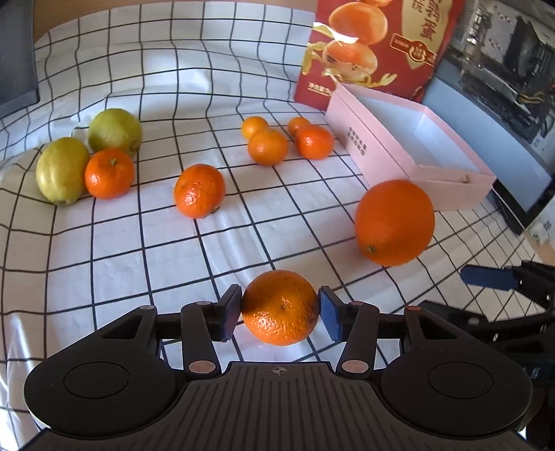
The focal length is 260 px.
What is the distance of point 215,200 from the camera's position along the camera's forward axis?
19.7cm

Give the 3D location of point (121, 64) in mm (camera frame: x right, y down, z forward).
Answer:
(-204, -214, 242)

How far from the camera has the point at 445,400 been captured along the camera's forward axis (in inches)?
1.62

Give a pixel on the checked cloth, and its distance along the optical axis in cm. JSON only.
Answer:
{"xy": [145, 250], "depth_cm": 18.6}

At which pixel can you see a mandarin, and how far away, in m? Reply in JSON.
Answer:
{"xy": [280, 306], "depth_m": 0.126}

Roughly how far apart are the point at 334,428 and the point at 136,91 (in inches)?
14.35

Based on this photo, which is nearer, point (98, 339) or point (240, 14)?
point (98, 339)

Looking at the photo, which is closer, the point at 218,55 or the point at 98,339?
the point at 98,339

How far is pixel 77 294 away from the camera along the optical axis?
14.9 cm

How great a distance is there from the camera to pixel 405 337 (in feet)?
0.255

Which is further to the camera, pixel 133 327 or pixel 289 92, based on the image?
pixel 289 92

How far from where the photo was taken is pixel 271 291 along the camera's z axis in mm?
130

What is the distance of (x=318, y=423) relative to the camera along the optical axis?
0.137 feet

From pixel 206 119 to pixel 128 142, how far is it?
0.130m

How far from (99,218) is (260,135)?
6.98 inches

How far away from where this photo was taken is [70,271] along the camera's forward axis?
15.8cm

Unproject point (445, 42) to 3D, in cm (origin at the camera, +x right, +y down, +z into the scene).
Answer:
(31.0, -34.3, 30.7)

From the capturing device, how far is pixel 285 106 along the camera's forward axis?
38.4 cm

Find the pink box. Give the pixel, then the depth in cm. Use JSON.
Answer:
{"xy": [375, 152], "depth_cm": 27.0}

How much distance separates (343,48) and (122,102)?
0.320 metres
